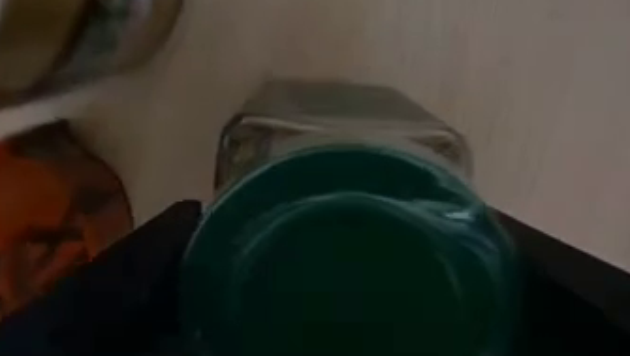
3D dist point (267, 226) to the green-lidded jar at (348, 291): 13 millimetres
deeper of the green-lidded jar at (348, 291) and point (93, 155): point (93, 155)
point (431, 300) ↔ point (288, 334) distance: 19 millimetres
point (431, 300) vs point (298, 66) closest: point (431, 300)
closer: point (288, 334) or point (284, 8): point (288, 334)
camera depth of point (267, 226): 79 millimetres
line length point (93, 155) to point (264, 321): 119 millimetres
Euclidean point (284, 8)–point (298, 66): 18 millimetres
